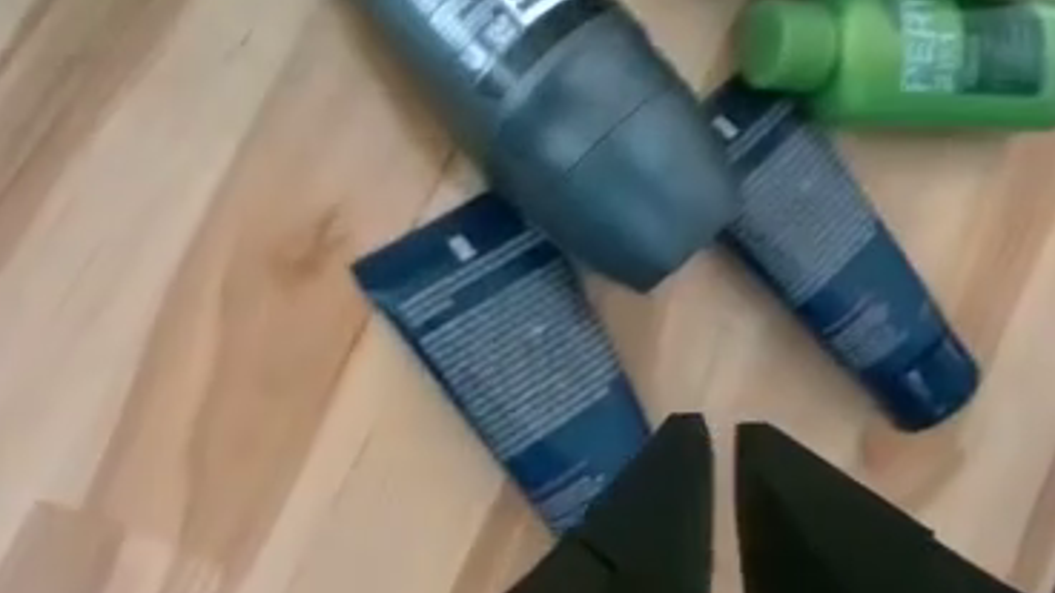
<question>Suppose a hand passes sideways just in front of the lens, blocking the blue tube @ (812, 242) later than the dark grey deodorant bottle @ (563, 101). From which side, left or right, did it enter?</question>
<answer>Left</answer>
<question>If this camera image were flipped horizontally twice, which side of the blue tube @ (812, 242) would the dark grey deodorant bottle @ (563, 101) be on: left or right?</question>
<answer>Left</answer>
<question>In pixel coordinates where y counts downward from the top row, which of the dark grey deodorant bottle @ (563, 101) or the blue tube @ (812, 242) has the larger y value?</question>
<answer>The blue tube</answer>
